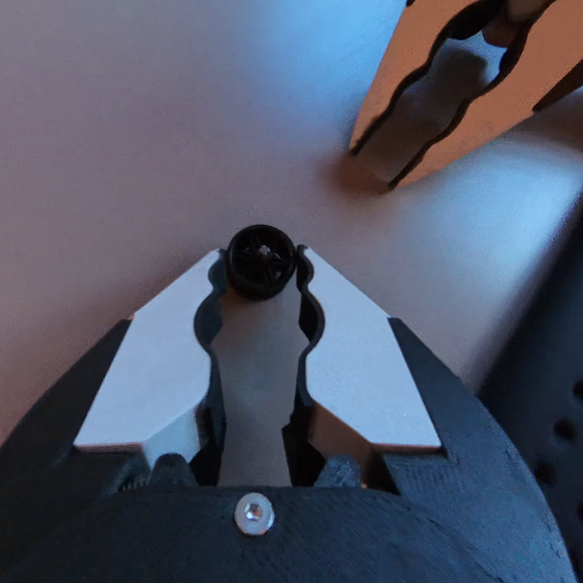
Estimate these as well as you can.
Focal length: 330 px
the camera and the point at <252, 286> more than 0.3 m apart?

nope

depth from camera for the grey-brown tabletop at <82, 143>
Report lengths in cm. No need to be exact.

Looks like 15 cm.

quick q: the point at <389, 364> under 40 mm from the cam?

nope

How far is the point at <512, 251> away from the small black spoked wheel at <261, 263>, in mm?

About 152 mm.

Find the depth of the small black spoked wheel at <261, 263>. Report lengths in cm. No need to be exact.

The camera is 14 cm from the small black spoked wheel at <261, 263>.

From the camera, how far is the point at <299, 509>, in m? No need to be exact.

0.05 m or so.

